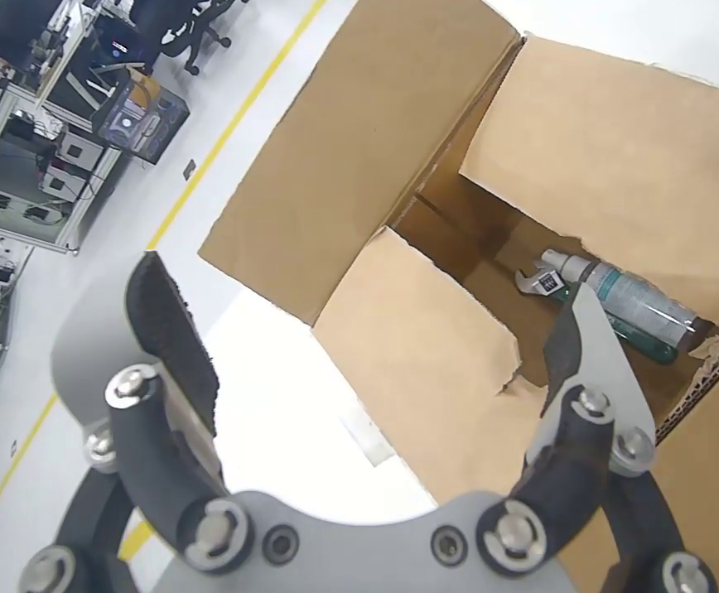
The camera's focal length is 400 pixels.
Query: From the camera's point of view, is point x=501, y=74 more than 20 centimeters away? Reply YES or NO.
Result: YES
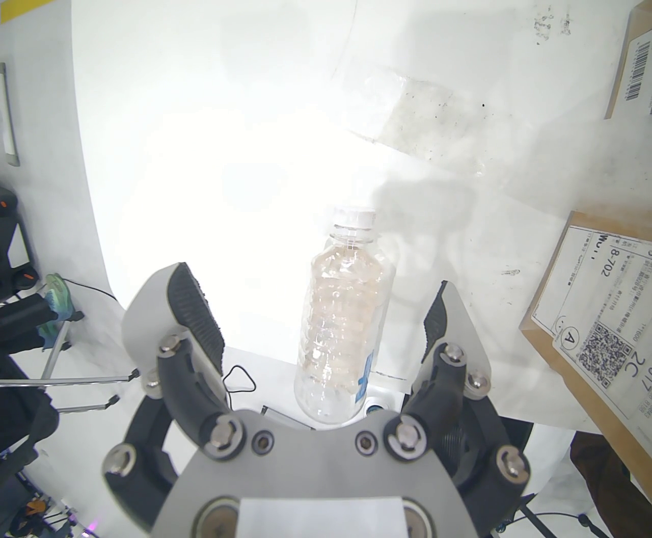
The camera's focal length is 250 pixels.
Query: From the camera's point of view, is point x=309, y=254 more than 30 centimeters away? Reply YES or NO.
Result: NO
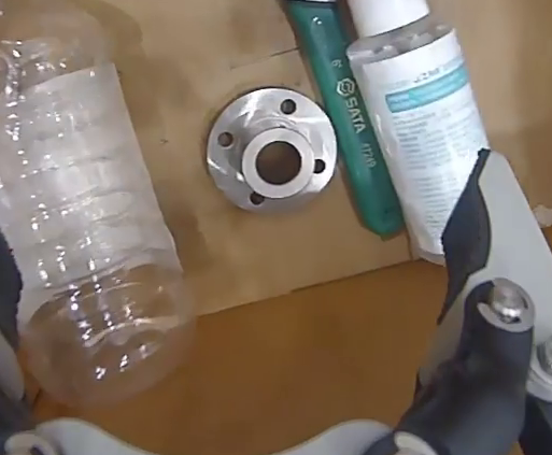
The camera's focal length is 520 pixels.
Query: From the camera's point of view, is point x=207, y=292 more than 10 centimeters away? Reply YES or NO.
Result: YES
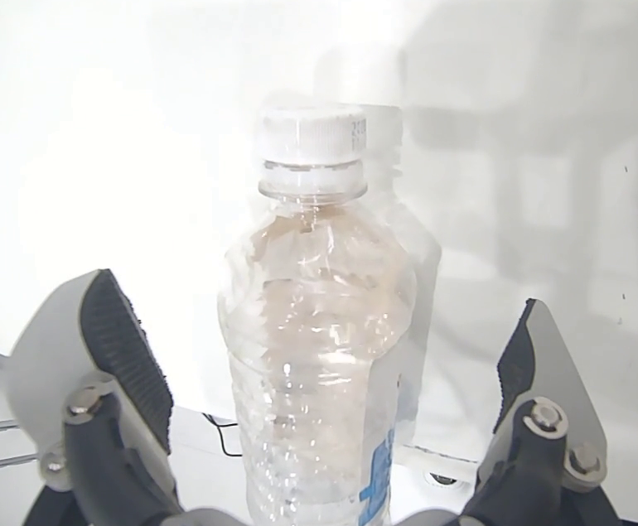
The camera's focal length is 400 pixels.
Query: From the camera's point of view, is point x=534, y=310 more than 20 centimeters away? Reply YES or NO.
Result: NO
